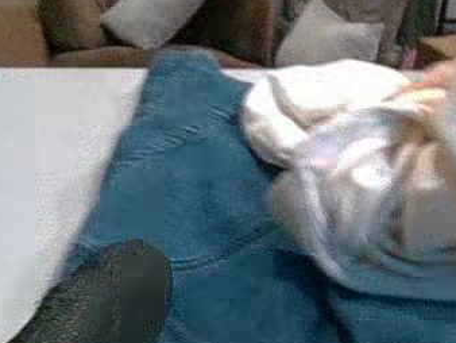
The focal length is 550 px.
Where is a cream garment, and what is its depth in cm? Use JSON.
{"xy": [421, 189], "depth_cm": 21.5}
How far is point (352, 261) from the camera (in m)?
0.239
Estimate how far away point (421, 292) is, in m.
0.232
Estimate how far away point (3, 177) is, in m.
0.377
